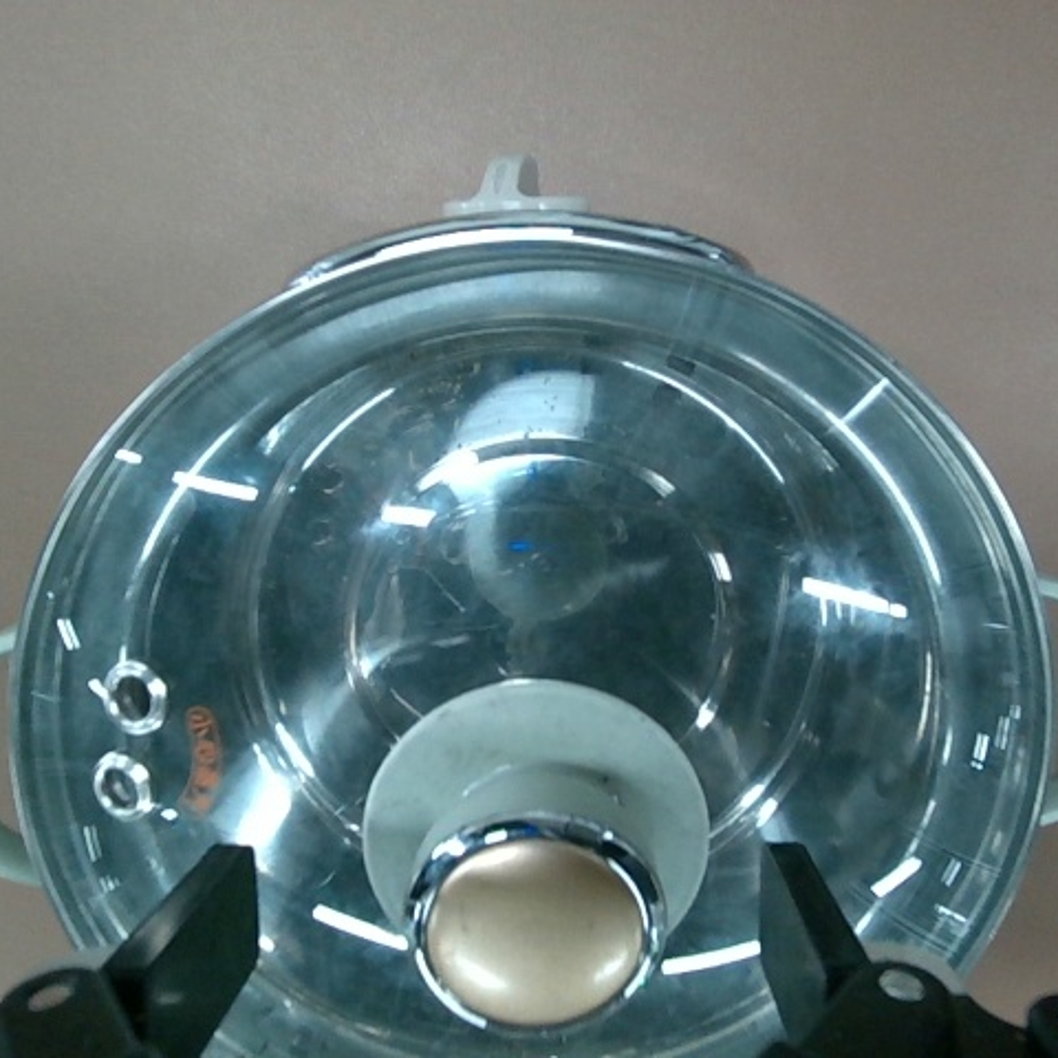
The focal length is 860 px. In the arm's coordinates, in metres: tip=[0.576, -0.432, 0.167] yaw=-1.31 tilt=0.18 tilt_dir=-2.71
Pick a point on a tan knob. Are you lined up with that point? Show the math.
Tan knob: at (536, 931)
Spot straight below the gripper: (510, 861)
Gap right in the image ≈ 0.006 m
Gap up in the image ≈ 0.006 m (measured parallel to the ground, though from here the point appears below the landing spot)
Image right, in the arm's axes = (cos(yaw), sin(yaw)) = (cos(-1.31), sin(-1.31)) = (0.258, -0.966)
Image up, in the arm's axes = (-sin(yaw), cos(yaw)) = (0.966, 0.258)
Move = gap right · image right + gap up · image up = 0.006 · (0.258, -0.966) + 0.006 · (0.966, 0.258) = (0.007, -0.004) m
Goal = tip + move = (0.576, -0.432) + (0.007, -0.004) = (0.583, -0.436) m
Length of the move = √(0.007² + (-0.004)²) = 0.008 m
Lined up (within 0.02 m)? 0.008 < 0.02, so yes
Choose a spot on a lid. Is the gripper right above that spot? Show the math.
Lid: at (525, 446)
Spot straight below the gripper: (510, 861)
Gap right in the image ≈ 0.005 m
Gap up in the image ≈ 0.073 m
Image right, in the arm's axes = (cos(yaw), sin(yaw)) = (cos(-1.31), sin(-1.31)) = (0.258, -0.966)
Image up, in the arm's axes = (-sin(yaw), cos(yaw)) = (0.966, 0.258)
Move = gap right · image right + gap up · image up = 0.005 · (0.258, -0.966) + 0.073 · (0.966, 0.258) = (0.072, 0.014) m
Goal = tip + move = (0.576, -0.432) + (0.072, 0.014) = (0.648, -0.418) m
Length of the move = √(0.072² + 0.014²) = 0.073 m
Lined up (within 0.02 m)? 0.073 ≥ 0.02, so no
